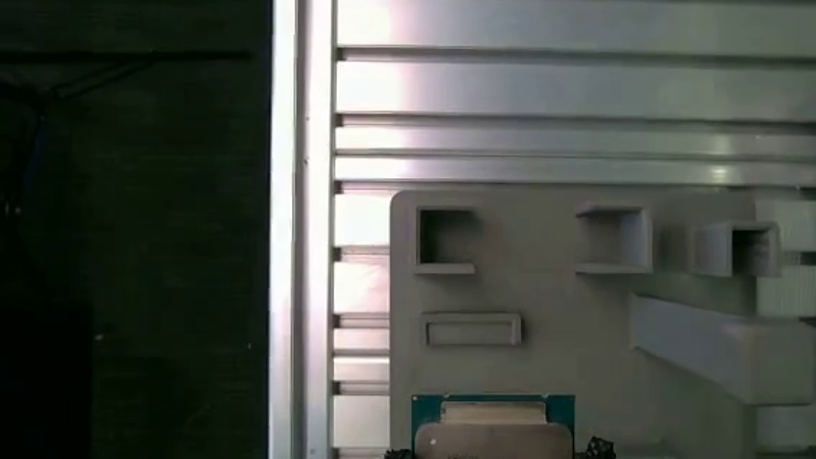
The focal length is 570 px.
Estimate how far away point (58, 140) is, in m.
1.161
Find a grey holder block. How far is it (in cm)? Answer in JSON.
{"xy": [763, 360], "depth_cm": 19.7}
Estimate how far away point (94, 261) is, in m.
1.162
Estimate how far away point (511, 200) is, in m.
0.336
